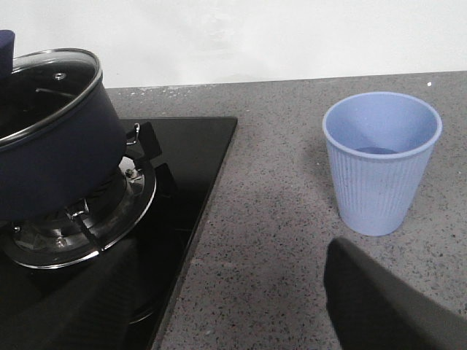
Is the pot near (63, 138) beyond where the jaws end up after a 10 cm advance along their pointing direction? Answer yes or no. Yes
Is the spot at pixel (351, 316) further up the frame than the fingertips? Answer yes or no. No
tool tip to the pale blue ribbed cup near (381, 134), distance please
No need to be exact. 25 cm
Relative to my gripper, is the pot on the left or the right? Left
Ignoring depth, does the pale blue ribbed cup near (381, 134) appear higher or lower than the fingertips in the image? Higher
